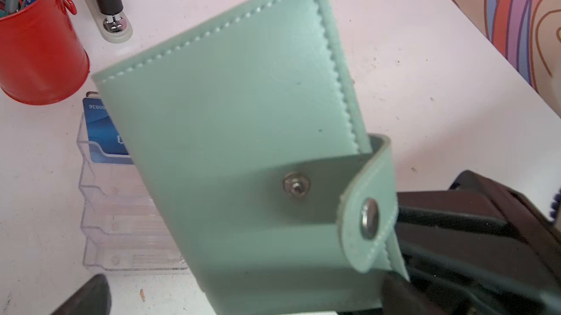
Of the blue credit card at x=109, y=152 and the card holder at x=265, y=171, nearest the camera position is the card holder.
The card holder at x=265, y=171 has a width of 7.5 cm.
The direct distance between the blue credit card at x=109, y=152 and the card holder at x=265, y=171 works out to 17.8 cm.
